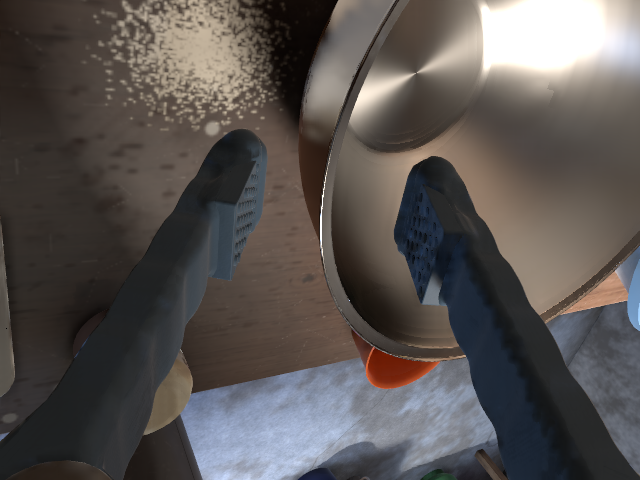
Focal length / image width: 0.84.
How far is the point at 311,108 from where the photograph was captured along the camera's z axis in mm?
226

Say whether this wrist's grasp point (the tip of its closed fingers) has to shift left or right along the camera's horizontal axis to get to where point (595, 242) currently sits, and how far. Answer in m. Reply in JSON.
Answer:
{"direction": "right", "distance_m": 0.175}

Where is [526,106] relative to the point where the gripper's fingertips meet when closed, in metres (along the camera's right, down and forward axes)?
(0.137, -0.076, 0.194)

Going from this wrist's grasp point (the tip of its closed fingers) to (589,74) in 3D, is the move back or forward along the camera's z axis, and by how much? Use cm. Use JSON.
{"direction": "forward", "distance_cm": 17.1}

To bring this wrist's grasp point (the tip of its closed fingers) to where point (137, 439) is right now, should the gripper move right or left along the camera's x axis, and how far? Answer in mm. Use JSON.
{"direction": "left", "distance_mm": 37}

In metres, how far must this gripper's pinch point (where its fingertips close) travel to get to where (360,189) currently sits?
0.173

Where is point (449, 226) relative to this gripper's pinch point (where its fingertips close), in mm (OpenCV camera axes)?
(30, 12, -34)

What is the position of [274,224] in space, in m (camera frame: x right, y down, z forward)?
(-0.030, -0.010, 0.360)

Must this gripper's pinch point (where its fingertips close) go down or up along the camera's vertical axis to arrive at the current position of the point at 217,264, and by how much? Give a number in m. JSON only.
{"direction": "down", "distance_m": 0.022}

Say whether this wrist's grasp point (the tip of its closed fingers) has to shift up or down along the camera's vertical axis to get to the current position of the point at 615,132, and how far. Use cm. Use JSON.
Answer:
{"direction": "up", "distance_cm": 5.4}

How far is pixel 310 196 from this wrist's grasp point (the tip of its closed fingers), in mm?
64

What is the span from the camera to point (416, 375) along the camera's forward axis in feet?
1.543

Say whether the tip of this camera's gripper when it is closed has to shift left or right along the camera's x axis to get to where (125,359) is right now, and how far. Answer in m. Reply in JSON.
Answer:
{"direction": "left", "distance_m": 0.037}

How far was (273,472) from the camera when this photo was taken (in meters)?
2.070

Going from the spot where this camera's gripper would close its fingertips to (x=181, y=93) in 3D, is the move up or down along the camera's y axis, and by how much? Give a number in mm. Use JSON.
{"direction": "up", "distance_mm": 61}

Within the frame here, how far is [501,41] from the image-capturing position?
1.158 feet

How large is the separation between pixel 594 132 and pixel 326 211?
9.47 inches

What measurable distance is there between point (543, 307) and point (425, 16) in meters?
0.194

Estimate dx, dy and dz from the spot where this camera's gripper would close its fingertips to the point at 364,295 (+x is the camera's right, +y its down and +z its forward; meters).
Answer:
(0.020, 0.046, 0.119)

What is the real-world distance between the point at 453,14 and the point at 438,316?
0.185 m
